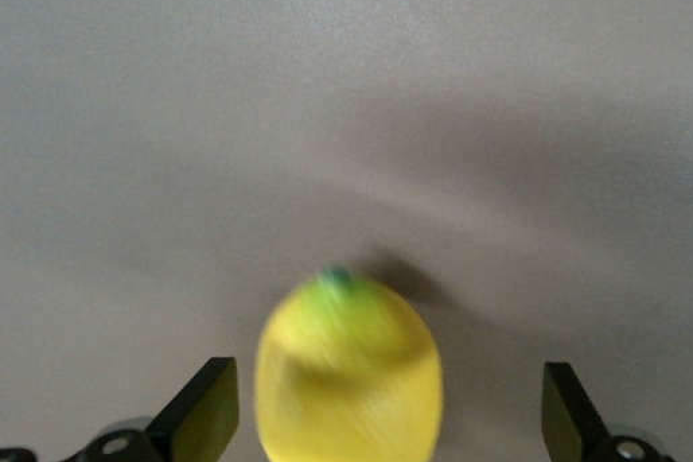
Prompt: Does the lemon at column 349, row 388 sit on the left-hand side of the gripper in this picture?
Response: Yes

